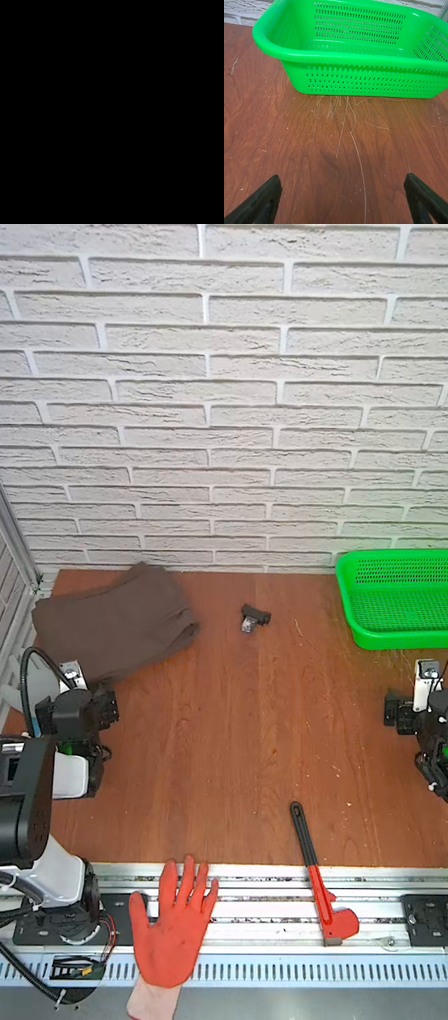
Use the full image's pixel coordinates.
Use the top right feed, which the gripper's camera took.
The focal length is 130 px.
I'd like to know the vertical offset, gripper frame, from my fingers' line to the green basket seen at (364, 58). Up 73 millimetres
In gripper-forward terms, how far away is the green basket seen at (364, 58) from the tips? 107 millimetres
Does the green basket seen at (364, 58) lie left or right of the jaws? Right
